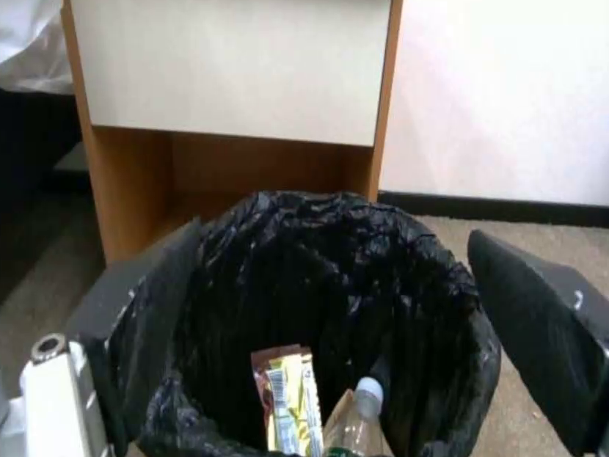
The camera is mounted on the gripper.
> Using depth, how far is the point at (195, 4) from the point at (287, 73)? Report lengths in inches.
4.6 inches
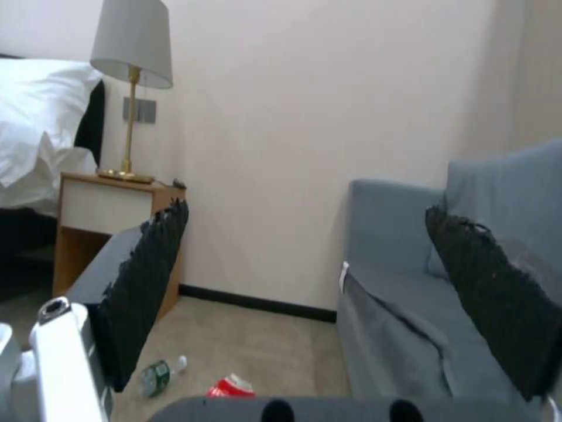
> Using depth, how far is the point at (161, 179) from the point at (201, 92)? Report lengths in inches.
16.1 inches
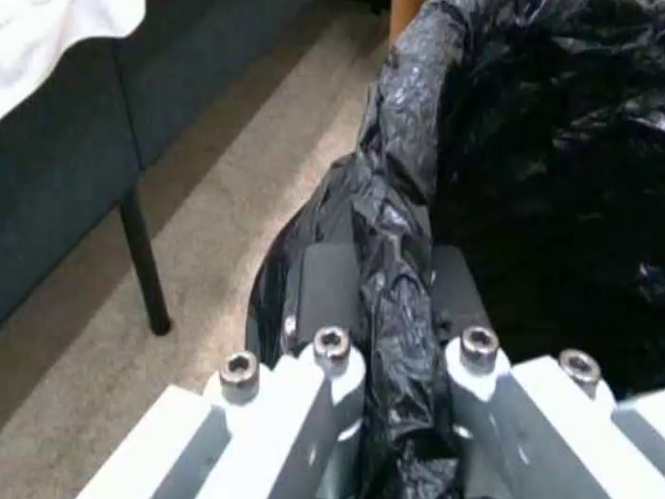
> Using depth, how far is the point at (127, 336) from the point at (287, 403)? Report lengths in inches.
23.6 inches
